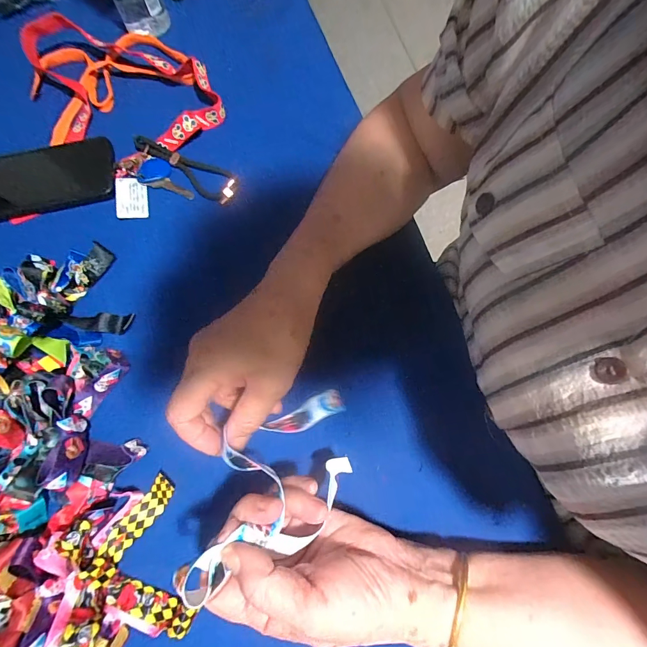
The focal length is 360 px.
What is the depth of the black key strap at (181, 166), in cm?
39.5
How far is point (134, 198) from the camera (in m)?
0.384
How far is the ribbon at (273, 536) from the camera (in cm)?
26.7
